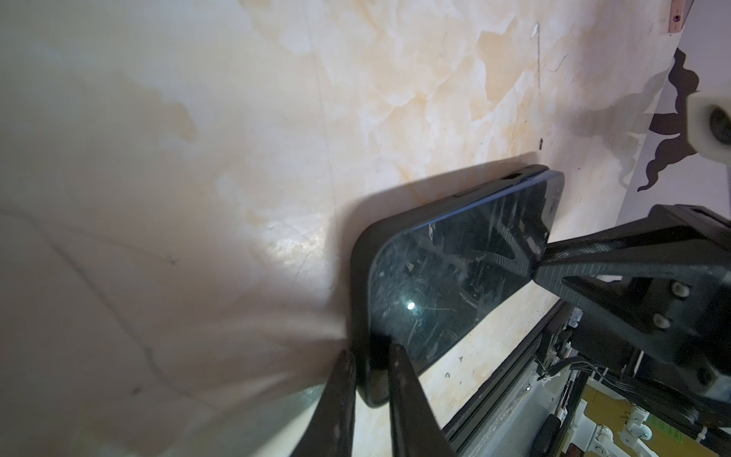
Q: How far left or right, up or down, and forward or back must the fingertips move to reach the dark phone case located at (371, 340), in inches?
A: right by 0.1; up by 0.6; back by 0.1
